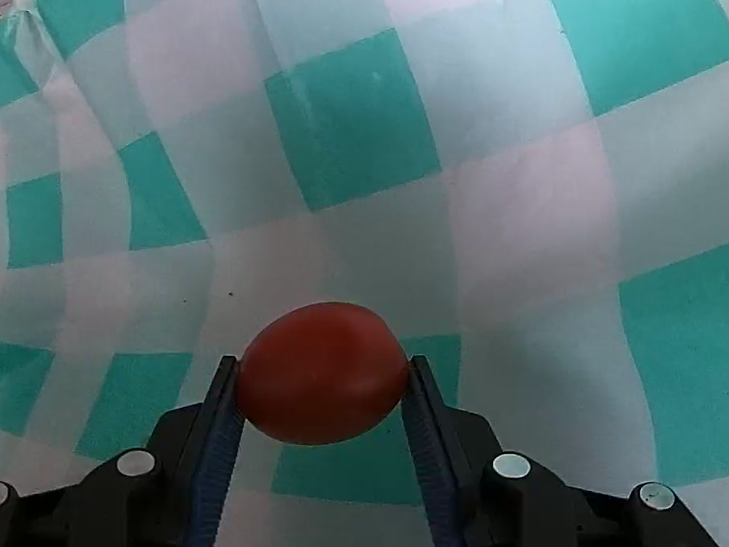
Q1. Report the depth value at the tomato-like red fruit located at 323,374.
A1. 10.4 centimeters

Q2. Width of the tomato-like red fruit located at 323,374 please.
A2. 3.9 centimeters

